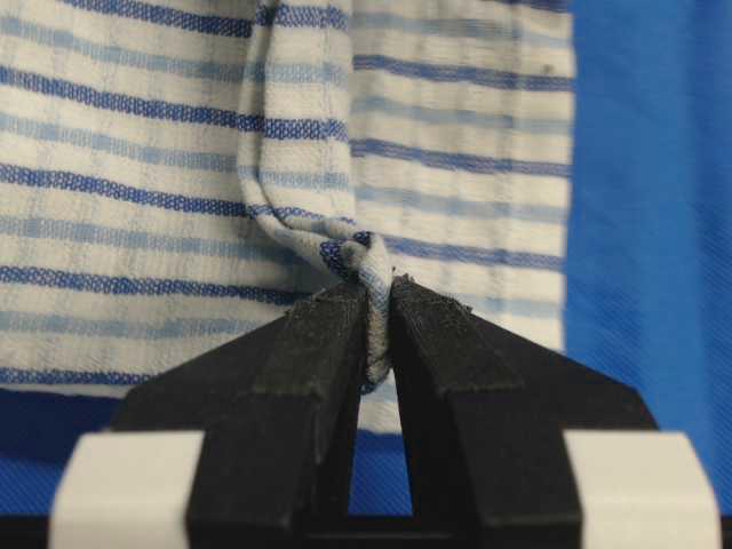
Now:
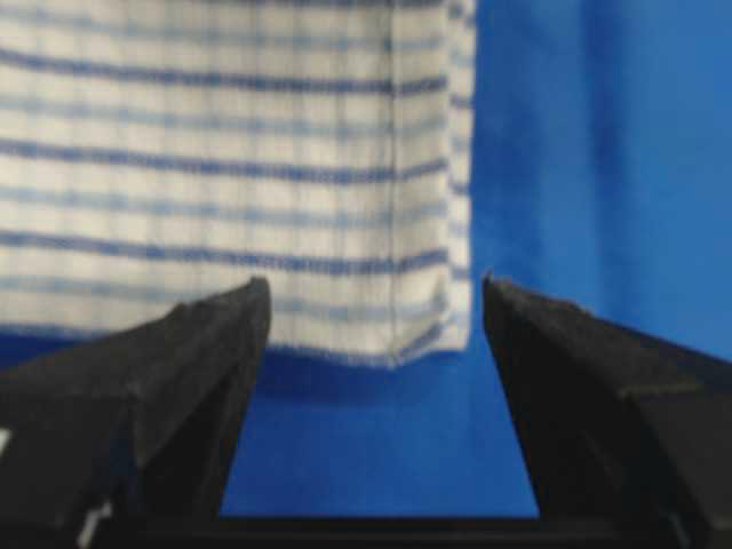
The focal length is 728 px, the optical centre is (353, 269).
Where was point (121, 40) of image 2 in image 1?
[188, 82]
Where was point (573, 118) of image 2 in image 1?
[673, 196]
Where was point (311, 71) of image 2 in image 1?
[392, 128]
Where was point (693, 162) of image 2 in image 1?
out of view
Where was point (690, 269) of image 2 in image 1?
out of view
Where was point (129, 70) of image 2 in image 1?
[195, 114]
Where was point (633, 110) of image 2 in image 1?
out of view
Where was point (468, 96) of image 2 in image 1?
[560, 165]
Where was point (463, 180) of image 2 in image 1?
[554, 256]
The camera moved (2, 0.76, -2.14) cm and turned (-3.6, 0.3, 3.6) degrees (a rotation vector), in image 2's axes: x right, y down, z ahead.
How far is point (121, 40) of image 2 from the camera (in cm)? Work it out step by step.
Match in image 1: (188, 82)
Lens distortion: small
Without the rotation = (188, 82) rotated by (3.6, -0.3, -3.6) degrees = (168, 43)
Shift in x = 168 − 121 = 47 px
Pixels from centre = 168 − 353 = -185 px
Depth = (focal length × move right − pixels from centre × move ahead) ÷ shift = (728 × 2 − (-185) × (-2.14)) ÷ 47 = (1456 − 395.9) ÷ 47 = 1060.1 ÷ 47 = 22.6 cm
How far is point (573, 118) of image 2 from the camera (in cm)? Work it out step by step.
Match in image 1: (673, 196)
Lens distortion: small
Without the rotation = (673, 196) rotated by (3.6, -0.3, -3.6) degrees = (665, 130)
Shift in x = 665 − 573 = 92 px
Pixels from centre = 665 − 353 = 312 px
Depth = (focal length × move right − pixels from centre × move ahead) ÷ shift = (728 × 2 − 312 × (-2.14)) ÷ 92 = (1456 − (-667.68)) ÷ 92 = 2123.68 ÷ 92 = 23.1 cm
